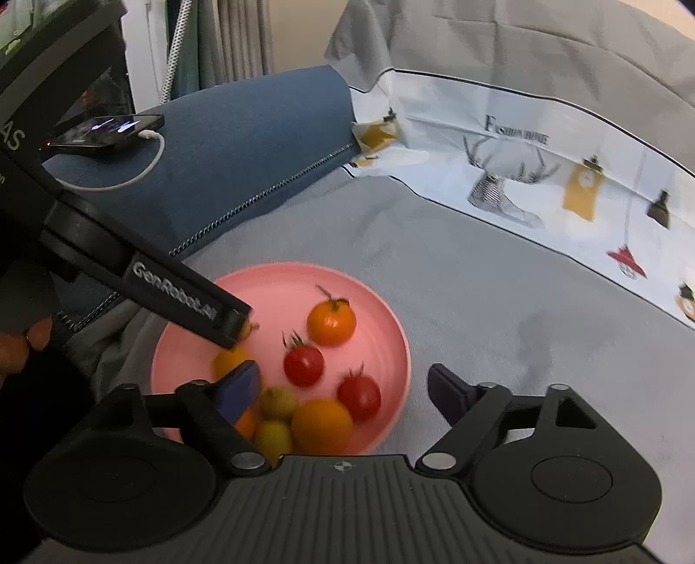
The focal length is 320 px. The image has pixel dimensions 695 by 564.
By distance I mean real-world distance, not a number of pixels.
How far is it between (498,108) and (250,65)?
0.722 metres

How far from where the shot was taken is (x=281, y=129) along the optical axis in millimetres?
376

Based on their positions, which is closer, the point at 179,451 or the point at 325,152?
the point at 179,451

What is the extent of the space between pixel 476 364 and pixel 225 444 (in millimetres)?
238

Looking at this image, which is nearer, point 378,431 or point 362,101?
point 378,431

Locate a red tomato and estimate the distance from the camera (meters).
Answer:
(359, 396), 0.208 meters

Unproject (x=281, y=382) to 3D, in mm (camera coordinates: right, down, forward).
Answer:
(-48, 69, 236)

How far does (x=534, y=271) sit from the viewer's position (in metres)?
0.338

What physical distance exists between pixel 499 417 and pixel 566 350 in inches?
9.99

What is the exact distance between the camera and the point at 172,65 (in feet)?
1.694

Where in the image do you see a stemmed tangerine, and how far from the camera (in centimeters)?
(331, 322), 24.8 centimeters

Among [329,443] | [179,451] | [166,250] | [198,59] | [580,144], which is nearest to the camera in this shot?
[179,451]

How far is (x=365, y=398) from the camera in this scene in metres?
0.207

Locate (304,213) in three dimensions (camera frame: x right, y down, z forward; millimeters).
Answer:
(-50, -94, 388)

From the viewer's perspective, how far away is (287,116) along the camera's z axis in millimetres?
382

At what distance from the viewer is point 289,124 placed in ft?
1.264

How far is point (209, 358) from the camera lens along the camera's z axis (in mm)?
244

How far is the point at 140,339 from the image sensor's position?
235 mm
